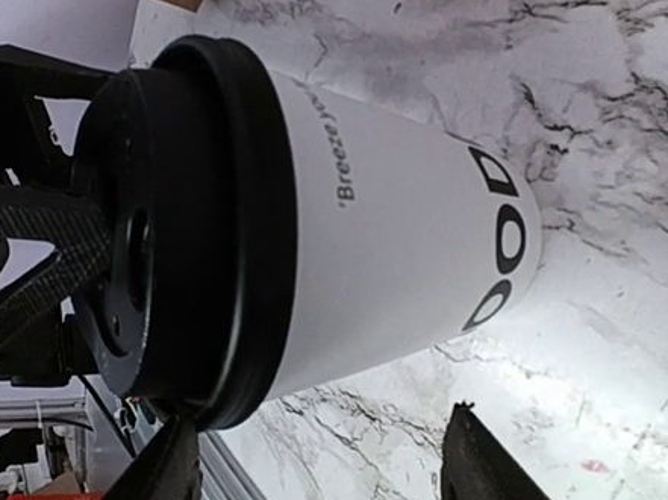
Left or right: which direction should I push the black lid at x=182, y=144 to close its gap with the photo's centre line?
right
Someone sees this photo reflected in a mirror. Which half, left or right, should they look at to find the black lid?
right
